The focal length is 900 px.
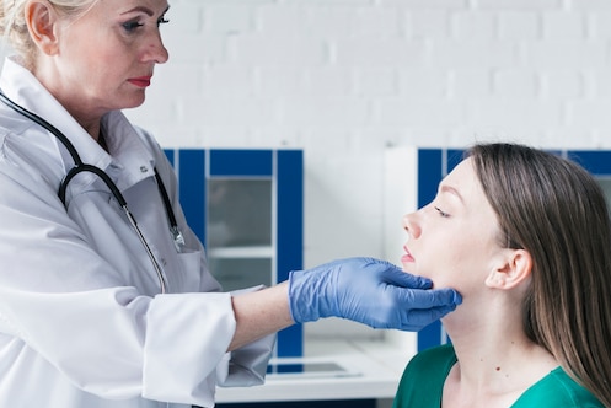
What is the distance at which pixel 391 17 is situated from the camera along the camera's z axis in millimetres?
3048

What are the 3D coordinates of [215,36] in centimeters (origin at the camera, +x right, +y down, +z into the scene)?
(-29, -55, 296)

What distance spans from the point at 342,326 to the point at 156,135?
89cm

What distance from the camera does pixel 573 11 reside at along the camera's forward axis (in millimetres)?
3163

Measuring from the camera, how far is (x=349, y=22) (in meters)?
3.02

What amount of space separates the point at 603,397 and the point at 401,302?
33 cm

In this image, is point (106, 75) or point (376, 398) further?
point (376, 398)

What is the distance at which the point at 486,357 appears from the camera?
4.69 feet

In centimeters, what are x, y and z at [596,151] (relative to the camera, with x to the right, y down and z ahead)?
(88, -16, 273)

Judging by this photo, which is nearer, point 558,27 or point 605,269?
point 605,269

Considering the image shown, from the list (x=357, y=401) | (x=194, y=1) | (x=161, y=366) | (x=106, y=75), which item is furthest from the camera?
(x=194, y=1)

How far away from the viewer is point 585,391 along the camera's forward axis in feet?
4.23

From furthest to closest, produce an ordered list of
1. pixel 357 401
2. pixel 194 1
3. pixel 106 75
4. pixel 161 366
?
1. pixel 194 1
2. pixel 357 401
3. pixel 106 75
4. pixel 161 366

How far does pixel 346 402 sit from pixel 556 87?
56.4 inches

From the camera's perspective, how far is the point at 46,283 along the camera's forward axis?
4.01ft

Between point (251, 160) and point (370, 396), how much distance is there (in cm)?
77

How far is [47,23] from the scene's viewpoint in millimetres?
1411

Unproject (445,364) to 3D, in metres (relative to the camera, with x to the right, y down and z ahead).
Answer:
(0.25, 0.28, 1.58)

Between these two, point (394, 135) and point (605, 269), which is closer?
point (605, 269)

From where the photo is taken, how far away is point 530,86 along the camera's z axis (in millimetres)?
3140

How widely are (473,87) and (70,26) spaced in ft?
6.40

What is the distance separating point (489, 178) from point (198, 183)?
4.30 feet

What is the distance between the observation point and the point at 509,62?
3129 mm
